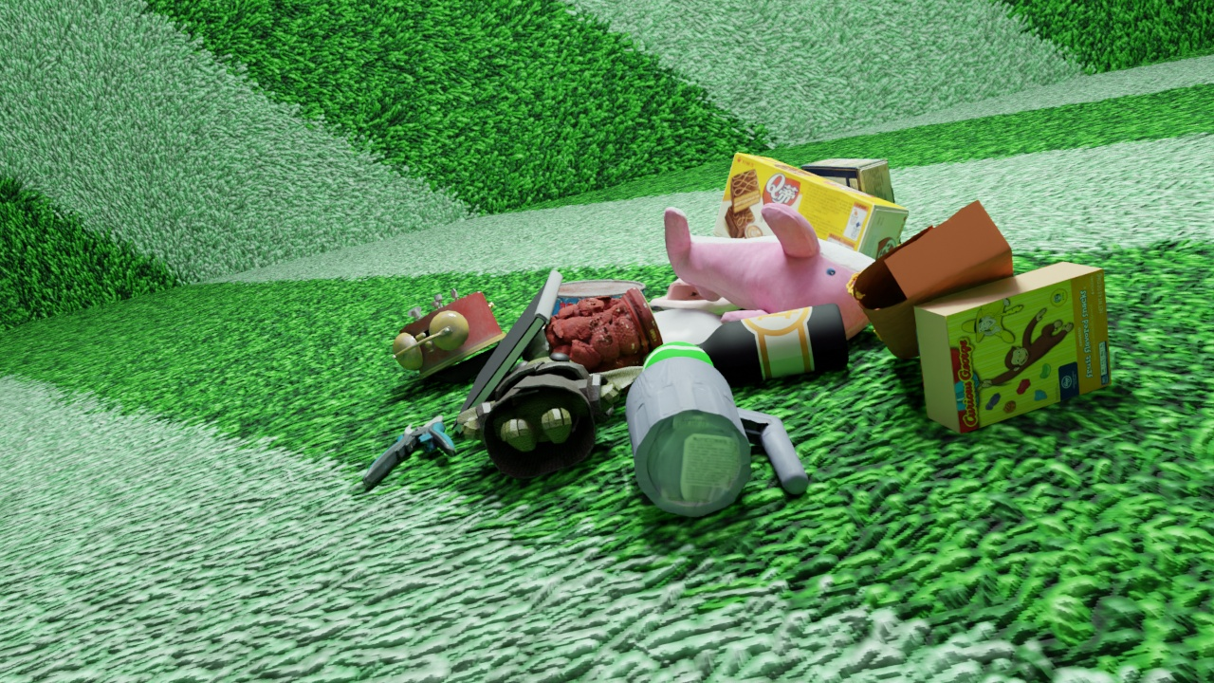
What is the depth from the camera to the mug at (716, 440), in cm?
62.2
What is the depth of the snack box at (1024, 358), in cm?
63.3
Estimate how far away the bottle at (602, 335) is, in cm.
86.0
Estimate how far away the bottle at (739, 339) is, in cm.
80.6
